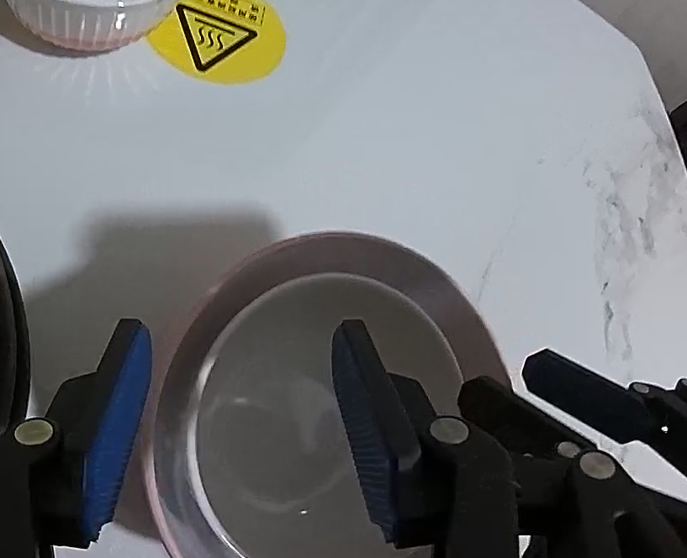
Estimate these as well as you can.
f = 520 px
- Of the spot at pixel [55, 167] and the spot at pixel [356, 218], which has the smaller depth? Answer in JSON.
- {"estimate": "spot at pixel [55, 167]"}
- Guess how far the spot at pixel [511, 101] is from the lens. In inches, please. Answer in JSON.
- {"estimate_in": 16.9}
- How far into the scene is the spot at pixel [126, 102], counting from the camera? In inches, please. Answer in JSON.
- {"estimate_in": 9.7}
